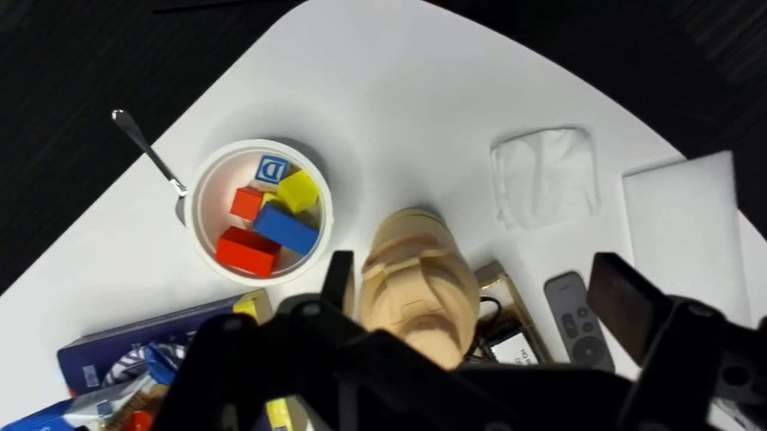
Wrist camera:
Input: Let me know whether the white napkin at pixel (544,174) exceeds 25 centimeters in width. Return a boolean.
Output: False
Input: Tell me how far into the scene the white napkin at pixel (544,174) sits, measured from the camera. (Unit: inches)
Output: 19.8 inches
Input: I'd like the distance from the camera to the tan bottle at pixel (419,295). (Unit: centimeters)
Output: 27.5 centimeters
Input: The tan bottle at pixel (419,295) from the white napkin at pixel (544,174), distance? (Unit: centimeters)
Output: 29.4 centimeters
